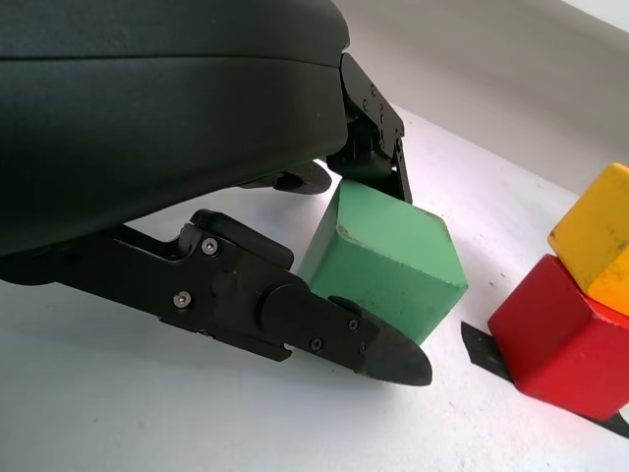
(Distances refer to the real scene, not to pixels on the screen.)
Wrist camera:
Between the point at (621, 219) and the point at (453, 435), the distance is 10.8 cm.
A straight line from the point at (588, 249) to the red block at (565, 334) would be 3.8 cm long.
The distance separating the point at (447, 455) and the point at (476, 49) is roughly 58.6 cm.
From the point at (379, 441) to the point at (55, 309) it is 11.1 cm.
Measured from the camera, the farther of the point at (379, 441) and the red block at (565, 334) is the red block at (565, 334).
